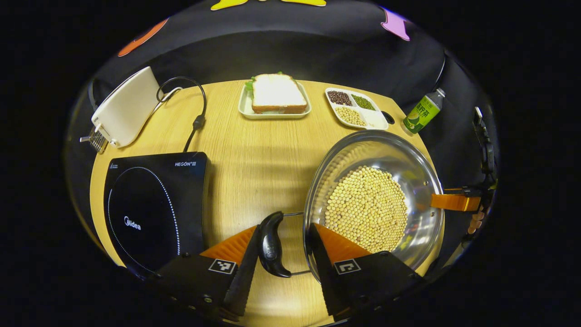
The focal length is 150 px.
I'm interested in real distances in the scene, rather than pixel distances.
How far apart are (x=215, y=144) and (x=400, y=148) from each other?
0.961 ft

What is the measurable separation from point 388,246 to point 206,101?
0.477m

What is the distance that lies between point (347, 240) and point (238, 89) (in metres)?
0.383

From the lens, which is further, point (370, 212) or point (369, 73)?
point (369, 73)

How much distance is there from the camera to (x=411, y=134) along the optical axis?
11.07 inches

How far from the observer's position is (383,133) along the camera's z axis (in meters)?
0.167

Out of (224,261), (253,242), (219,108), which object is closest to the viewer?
(224,261)

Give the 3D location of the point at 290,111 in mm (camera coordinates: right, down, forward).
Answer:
(2, -110, 244)

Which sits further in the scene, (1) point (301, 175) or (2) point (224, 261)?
(1) point (301, 175)

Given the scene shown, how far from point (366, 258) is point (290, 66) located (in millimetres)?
534

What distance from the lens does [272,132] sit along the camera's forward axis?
23.6 centimetres

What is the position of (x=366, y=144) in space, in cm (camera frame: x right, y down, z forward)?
(10.4, -3.3, 17.4)

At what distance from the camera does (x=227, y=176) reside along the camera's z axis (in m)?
0.191

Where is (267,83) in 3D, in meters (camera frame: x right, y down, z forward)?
(-0.044, -0.188, 0.245)

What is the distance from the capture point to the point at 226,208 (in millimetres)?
170

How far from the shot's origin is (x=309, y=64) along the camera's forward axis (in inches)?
14.40

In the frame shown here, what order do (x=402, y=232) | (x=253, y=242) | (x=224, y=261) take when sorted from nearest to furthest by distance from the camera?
(x=224, y=261) → (x=253, y=242) → (x=402, y=232)

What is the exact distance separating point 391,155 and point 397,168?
3.4 cm

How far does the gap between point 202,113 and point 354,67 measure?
492 mm

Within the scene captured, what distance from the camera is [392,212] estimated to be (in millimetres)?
186

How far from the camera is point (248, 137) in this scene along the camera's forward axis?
0.741ft

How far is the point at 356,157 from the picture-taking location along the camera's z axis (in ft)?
0.620

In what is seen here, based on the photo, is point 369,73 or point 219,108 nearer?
point 219,108
